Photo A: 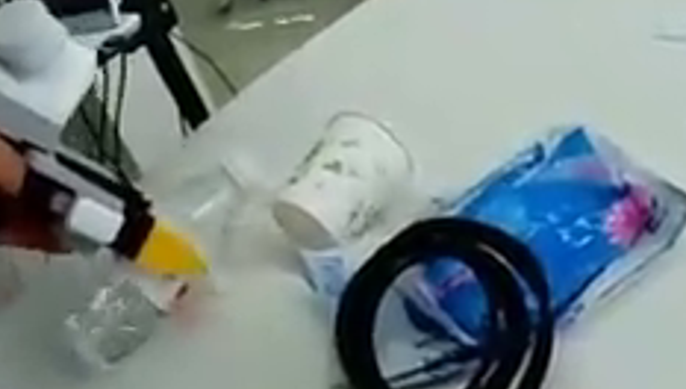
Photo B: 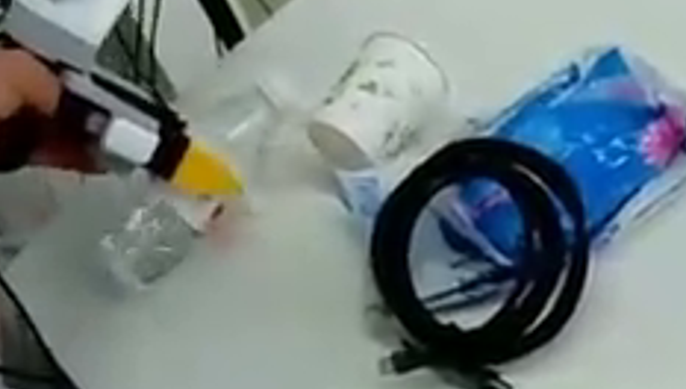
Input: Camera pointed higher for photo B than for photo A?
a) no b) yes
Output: a
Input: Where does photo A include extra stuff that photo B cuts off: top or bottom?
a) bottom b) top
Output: b
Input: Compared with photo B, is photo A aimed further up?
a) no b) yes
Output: b
